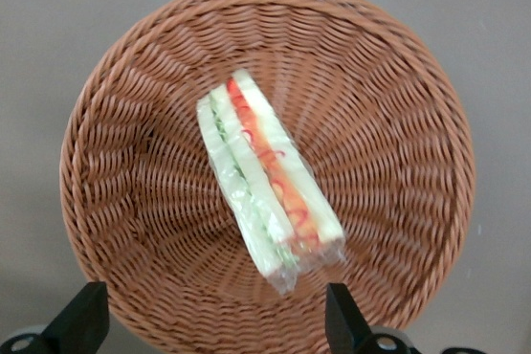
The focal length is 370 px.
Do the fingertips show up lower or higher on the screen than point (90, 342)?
higher
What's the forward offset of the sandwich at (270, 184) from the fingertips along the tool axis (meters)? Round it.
0.05 meters
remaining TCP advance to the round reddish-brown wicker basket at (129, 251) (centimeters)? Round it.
13 centimeters
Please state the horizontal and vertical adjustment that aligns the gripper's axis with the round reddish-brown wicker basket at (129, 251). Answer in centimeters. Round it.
8 centimeters left; 4 centimeters down
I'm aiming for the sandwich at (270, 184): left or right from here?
right
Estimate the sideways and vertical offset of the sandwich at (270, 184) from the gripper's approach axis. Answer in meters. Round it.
0.03 meters right; 0.04 meters up
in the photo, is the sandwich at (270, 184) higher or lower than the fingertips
higher
